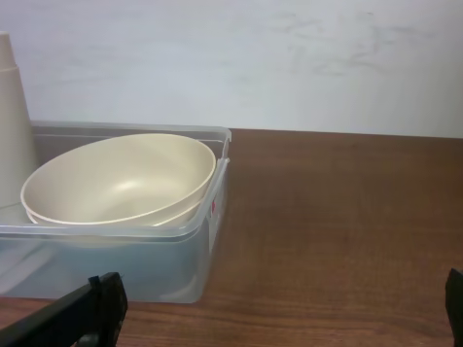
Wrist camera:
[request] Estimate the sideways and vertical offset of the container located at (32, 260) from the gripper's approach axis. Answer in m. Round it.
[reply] left by 0.19 metres, down by 0.09 metres
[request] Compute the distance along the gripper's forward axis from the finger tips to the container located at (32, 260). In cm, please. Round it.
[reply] 12 centimetres
